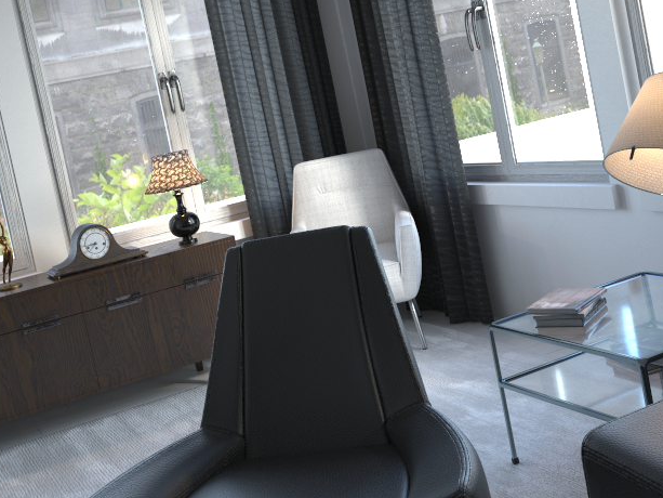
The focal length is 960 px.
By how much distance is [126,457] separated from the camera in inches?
137

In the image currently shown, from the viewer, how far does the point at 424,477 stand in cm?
184

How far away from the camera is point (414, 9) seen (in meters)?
4.09

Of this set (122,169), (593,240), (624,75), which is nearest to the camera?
(624,75)

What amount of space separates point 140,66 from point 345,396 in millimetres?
2594

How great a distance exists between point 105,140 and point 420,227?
5.01ft

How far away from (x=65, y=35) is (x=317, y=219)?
144 cm

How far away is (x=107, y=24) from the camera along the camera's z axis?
4294 mm

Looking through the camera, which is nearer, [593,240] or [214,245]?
[593,240]

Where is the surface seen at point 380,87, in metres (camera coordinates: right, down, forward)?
(0.23, -0.76, 4.50)

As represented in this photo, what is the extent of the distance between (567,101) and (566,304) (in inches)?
50.1

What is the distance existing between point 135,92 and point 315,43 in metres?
0.92

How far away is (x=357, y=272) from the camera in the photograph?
7.56 ft

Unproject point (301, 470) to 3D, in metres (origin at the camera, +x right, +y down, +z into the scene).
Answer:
(-0.07, 0.48, 2.12)

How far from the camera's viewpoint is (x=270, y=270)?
2.36m

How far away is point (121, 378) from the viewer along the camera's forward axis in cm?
392

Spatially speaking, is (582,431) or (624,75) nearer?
(582,431)

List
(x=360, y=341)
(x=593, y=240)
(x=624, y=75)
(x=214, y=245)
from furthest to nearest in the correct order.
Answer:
(x=214, y=245)
(x=593, y=240)
(x=624, y=75)
(x=360, y=341)

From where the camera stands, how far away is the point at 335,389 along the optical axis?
89.5 inches

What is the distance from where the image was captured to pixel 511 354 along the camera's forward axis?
380 centimetres

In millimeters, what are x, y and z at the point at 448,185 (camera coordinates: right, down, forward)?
(507, -278, 4215)

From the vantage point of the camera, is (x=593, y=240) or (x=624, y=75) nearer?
(x=624, y=75)

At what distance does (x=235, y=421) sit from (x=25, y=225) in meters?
2.25
